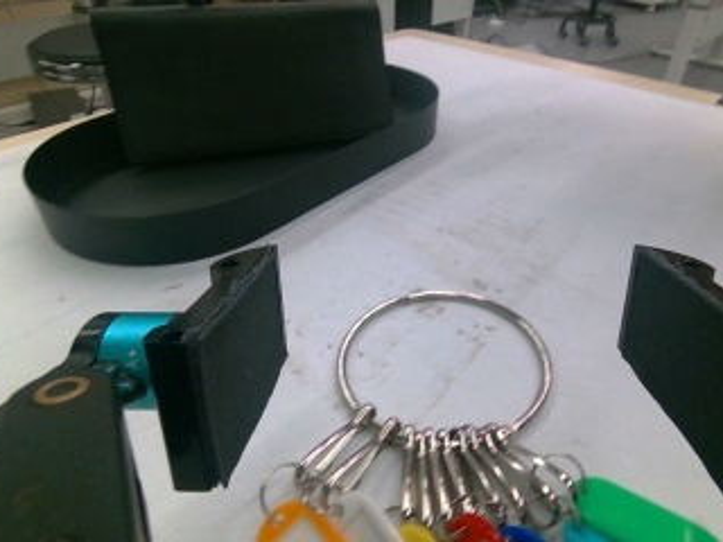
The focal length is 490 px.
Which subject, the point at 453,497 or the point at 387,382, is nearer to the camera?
the point at 453,497

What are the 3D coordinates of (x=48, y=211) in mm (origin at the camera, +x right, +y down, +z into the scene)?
(-153, -29, 254)

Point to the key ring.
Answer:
(443, 369)

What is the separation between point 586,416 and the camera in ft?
0.58

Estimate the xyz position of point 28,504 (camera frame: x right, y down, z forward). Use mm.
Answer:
(-31, 22, 49)

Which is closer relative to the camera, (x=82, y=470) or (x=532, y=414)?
(x=82, y=470)

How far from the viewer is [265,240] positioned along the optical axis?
0.900 feet

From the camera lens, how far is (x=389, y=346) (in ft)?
0.69

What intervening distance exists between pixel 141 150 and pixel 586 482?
318 millimetres

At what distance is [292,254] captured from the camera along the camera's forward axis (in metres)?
0.26

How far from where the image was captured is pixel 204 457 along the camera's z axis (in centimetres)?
7.6

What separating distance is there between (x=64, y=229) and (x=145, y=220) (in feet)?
0.15

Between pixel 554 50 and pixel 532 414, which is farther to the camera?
pixel 554 50

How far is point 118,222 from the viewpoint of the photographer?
0.24 m

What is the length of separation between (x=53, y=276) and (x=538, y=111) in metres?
0.39

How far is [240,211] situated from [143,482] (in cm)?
13.7

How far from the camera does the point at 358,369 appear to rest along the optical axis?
0.20 metres

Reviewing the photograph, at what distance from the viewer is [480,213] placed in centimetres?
29.4
